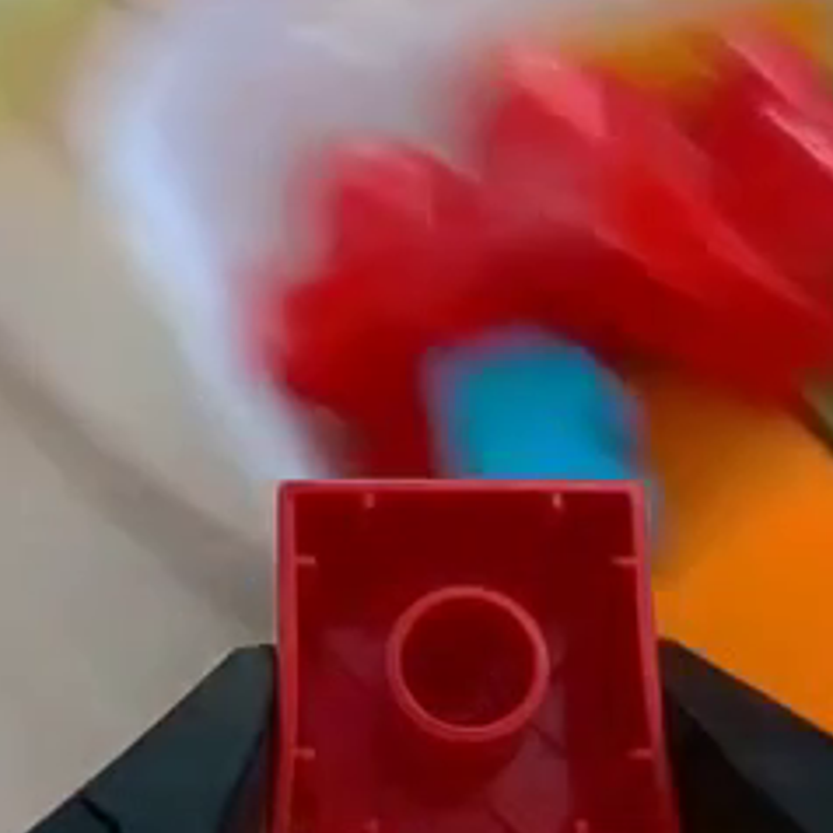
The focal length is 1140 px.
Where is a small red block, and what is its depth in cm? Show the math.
Pixel: (470, 680)
Edge pixels: (279, 679), (661, 683)
Apparent size = sqrt((661 - 279)^2 + (683 - 679)^2) = 382 px
Actual size ≈ 3.1 cm
Distance = focal length * actual size / apparent size = 1140 * 3.1 / 382 = 9.3 cm
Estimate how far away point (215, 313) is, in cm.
27.8
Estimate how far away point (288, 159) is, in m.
0.286
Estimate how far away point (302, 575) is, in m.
0.099
